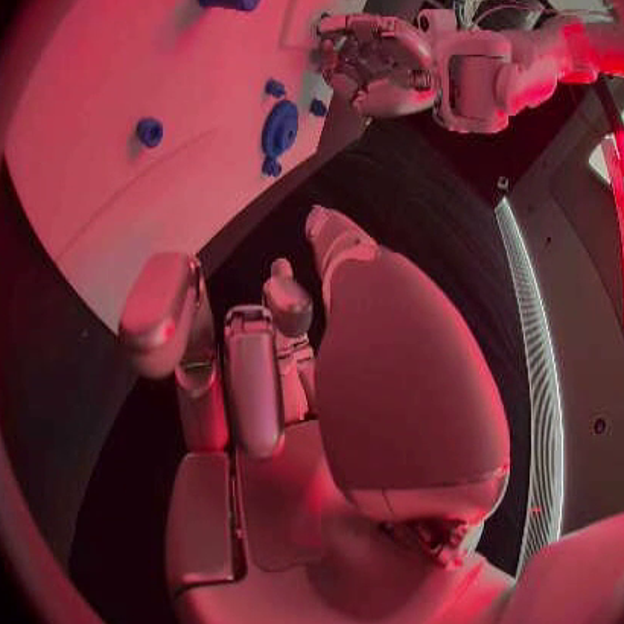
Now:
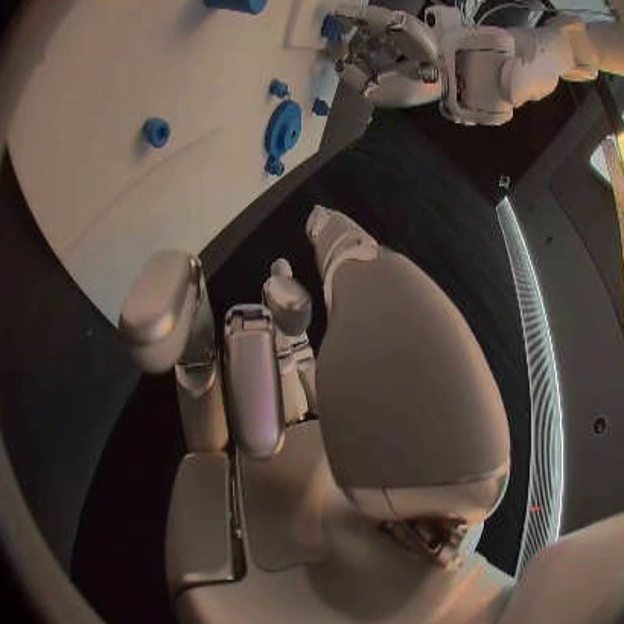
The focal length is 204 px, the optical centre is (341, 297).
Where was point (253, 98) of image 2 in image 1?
[248, 97]
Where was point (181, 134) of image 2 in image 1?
[176, 134]
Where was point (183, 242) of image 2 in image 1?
[181, 243]
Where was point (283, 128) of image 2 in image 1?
[280, 128]
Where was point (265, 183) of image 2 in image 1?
[262, 184]
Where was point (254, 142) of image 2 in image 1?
[251, 142]
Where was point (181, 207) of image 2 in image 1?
[177, 207]
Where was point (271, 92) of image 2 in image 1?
[267, 91]
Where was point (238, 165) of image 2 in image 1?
[234, 165]
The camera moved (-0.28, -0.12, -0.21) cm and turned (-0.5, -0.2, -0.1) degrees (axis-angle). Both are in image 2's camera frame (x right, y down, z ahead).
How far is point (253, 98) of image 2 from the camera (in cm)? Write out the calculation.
Match in image 1: (248, 97)
Lens distortion: too large to triangulate
Estimated depth: about 14.7 cm
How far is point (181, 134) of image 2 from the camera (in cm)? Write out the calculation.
Match in image 1: (176, 134)
Lens distortion: too large to triangulate
Estimated depth: about 10.1 cm
